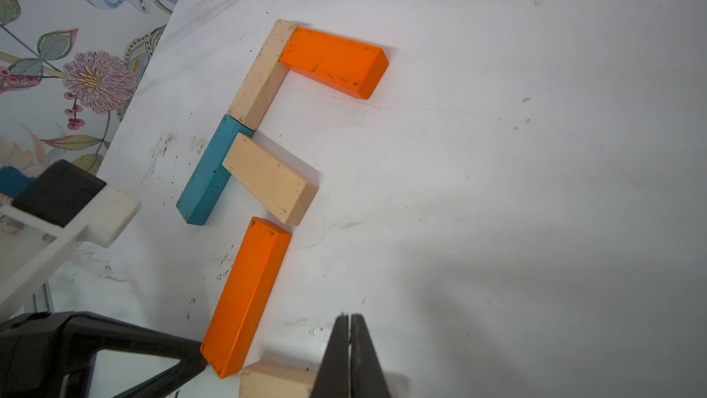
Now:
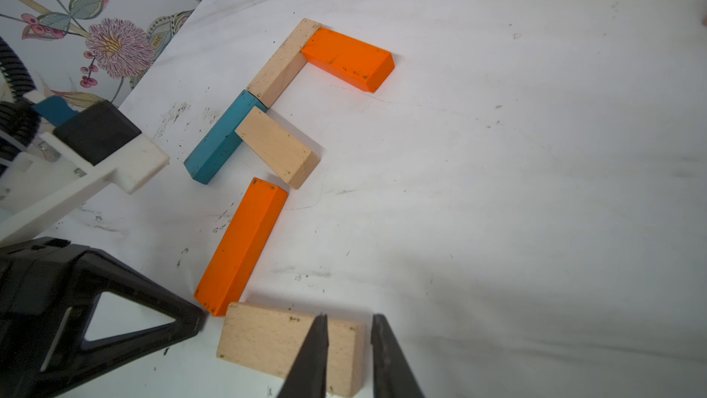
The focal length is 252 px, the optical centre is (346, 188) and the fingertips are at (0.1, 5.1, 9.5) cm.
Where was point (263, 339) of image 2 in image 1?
out of view
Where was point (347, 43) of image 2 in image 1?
[329, 43]
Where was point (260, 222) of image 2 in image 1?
[262, 272]
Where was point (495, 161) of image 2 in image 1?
[530, 173]
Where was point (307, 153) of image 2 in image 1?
[301, 186]
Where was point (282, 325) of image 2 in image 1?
out of view
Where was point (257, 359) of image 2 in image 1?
out of view
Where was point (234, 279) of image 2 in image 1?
[238, 337]
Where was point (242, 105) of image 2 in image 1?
[226, 133]
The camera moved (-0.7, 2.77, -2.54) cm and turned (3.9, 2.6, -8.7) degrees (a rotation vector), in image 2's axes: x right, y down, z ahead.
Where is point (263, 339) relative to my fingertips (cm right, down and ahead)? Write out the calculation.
Same point in image 1: out of view, so can't triangulate
Estimated depth: about 14.2 cm
Right of the camera: about -4.7 cm
Down from the camera: about 8.0 cm
Offset = (right, down, depth) - fingertips = (-4.7, 8.0, 14.2) - (0.1, 5.1, 9.5) = (-4.8, 2.9, 4.7) cm
Between the fingers? no
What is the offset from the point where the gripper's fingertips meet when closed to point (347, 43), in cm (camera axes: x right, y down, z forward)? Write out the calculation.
Same point in image 1: (329, 43)
Lens distortion: small, but non-square pixels can throw off triangulation
Estimated depth: about 20.9 cm
Right of the camera: about 0.0 cm
Down from the camera: about -11.2 cm
Offset = (right, down, depth) - fingertips = (0.0, -11.2, 20.9) - (0.1, 5.1, 9.5) = (-0.1, -16.3, 11.4) cm
Between the fingers? no
